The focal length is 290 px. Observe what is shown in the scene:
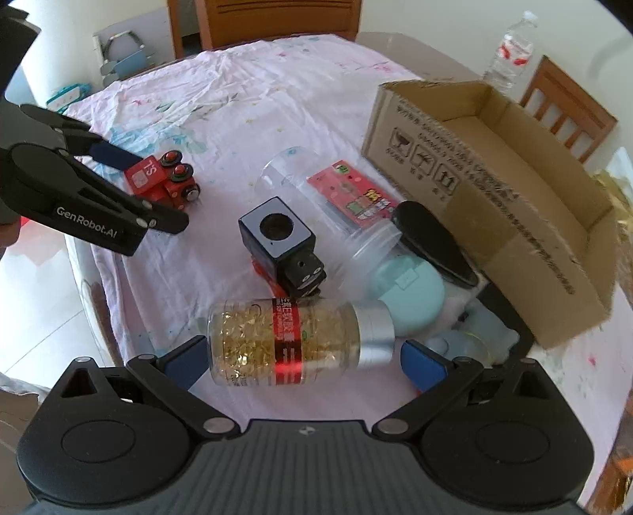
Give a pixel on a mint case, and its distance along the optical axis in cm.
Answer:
(411,293), 17.5 cm

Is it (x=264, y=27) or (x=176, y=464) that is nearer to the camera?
(x=176, y=464)

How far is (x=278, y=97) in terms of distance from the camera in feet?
0.959

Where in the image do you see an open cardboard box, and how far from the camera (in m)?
(494, 190), 0.165 m

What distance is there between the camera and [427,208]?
209mm

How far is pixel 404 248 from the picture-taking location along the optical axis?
0.660ft

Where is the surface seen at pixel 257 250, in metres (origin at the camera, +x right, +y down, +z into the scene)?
(-0.026, -0.011, 0.158)

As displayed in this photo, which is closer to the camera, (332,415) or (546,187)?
(332,415)

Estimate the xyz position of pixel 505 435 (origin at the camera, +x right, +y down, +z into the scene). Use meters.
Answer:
(0.043, 0.035, 0.045)

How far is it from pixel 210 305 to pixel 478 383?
0.506 feet

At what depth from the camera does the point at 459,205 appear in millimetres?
197

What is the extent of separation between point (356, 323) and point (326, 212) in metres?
0.105

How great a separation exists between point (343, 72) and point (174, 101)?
232mm

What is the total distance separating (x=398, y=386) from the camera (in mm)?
166

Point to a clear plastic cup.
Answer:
(325, 221)

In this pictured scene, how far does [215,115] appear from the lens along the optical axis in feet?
0.880

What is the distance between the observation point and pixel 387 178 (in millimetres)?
249

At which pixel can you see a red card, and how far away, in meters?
(356, 194), 0.223 meters

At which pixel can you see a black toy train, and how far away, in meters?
[283, 246], 0.148 meters

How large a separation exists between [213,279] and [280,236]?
63 mm

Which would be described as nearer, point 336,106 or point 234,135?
point 234,135

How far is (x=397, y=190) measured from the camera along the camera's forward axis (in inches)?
9.62
